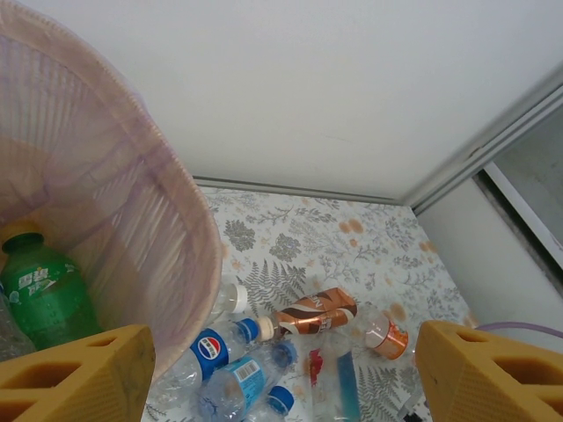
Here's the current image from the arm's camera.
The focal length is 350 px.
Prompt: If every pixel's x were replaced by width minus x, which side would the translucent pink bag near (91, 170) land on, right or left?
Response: right

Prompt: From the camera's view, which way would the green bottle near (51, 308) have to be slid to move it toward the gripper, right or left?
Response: right

